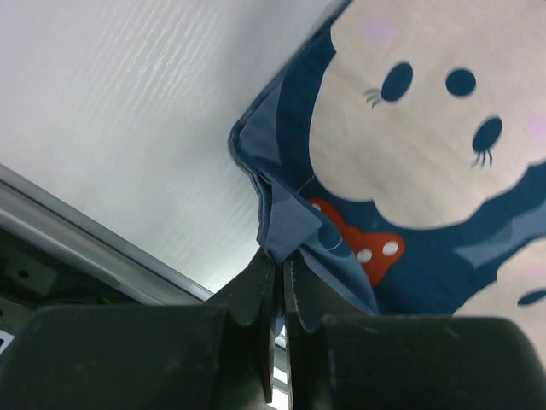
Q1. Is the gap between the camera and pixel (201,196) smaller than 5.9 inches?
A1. no

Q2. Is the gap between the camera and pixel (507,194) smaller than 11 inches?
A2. yes

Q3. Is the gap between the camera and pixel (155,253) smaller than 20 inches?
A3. yes

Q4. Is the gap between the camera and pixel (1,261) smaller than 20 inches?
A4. yes

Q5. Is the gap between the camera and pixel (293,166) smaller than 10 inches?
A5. yes

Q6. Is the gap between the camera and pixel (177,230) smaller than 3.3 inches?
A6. no

